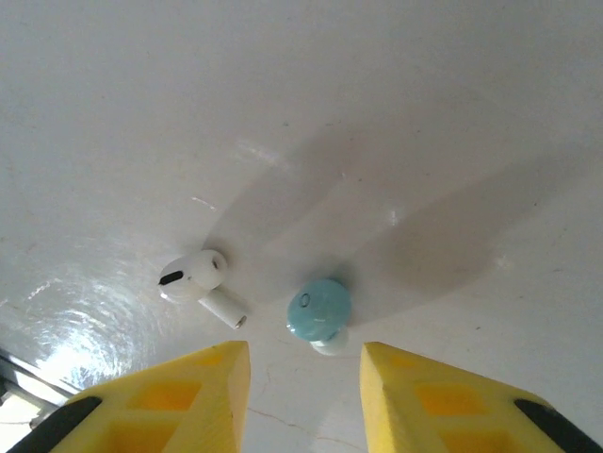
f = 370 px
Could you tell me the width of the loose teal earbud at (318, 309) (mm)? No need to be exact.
19 mm

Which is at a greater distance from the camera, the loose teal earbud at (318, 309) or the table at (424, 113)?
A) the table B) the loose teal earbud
B)

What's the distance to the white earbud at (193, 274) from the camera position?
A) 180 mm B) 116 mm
B)

